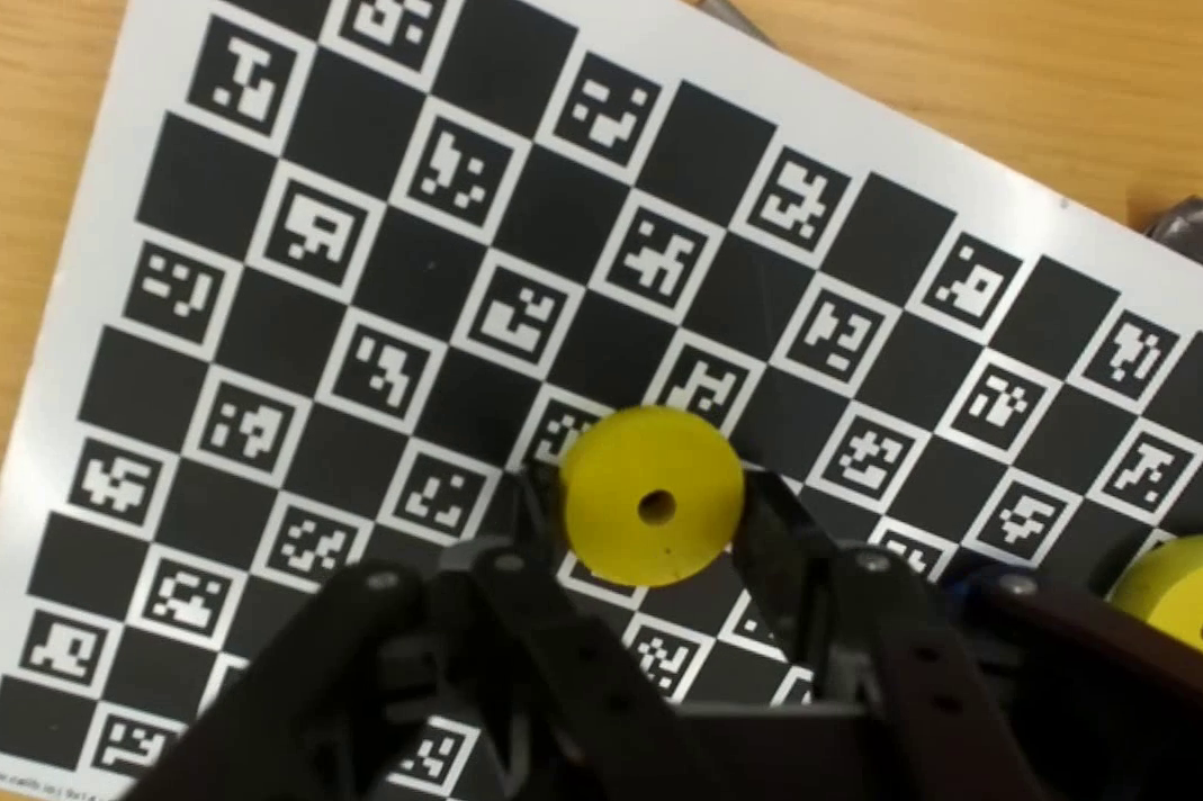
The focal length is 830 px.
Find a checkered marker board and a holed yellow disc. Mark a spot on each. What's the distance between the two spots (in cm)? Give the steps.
Checkered marker board: pixel (467, 223), depth ≈ 15.1 cm
Holed yellow disc: pixel (653, 479), depth ≈ 15.6 cm
Difference in the image plane ≈ 5.9 cm
Depth difference = 15.6 - 15.1 = 0.5 cm
Total distance = √(difference in the image plane² + depth difference²) = √(5.9² + 0.5²) = 5.9 cm
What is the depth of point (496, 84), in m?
0.145
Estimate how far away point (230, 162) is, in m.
0.145
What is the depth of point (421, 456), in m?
0.164
